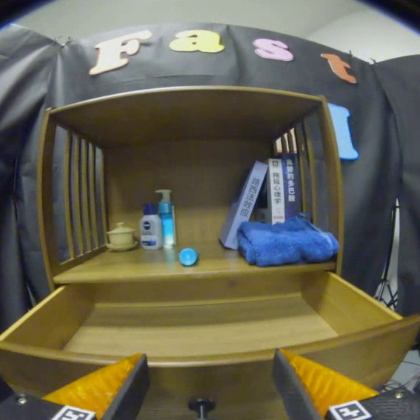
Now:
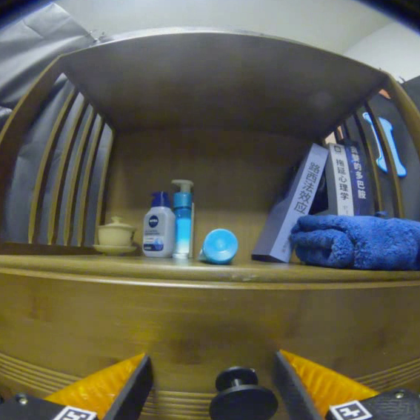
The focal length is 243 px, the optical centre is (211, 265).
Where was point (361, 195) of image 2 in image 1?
[291, 198]
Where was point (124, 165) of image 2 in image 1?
[115, 177]
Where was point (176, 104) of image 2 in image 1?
[151, 130]
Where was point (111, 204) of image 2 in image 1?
[112, 209]
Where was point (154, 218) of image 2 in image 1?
[147, 223]
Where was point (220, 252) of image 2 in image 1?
[187, 261]
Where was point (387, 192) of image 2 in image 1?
[309, 199]
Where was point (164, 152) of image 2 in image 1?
[146, 164]
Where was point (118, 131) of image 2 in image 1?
[106, 149]
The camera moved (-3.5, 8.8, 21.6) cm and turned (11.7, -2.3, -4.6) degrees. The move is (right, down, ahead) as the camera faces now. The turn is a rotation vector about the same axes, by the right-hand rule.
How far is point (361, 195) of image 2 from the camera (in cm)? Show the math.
In image 1: (291, 198)
Lens distortion: too large to triangulate
Depth by eye ≈ 35.1 cm
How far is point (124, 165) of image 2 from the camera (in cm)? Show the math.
In image 1: (115, 177)
Lens distortion: too large to triangulate
Depth by eye ≈ 51.7 cm
